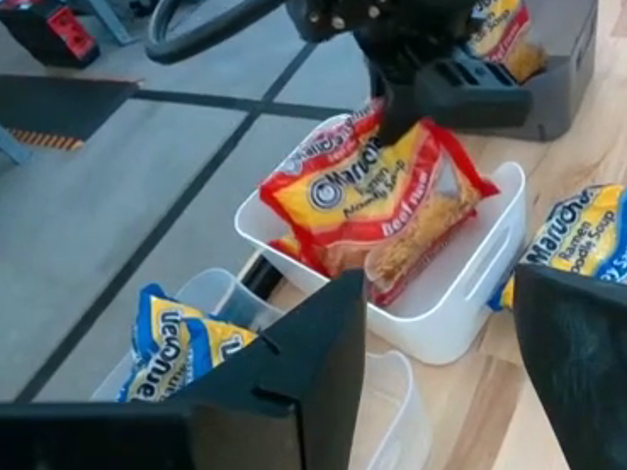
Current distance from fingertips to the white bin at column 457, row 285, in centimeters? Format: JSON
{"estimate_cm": 22.3}

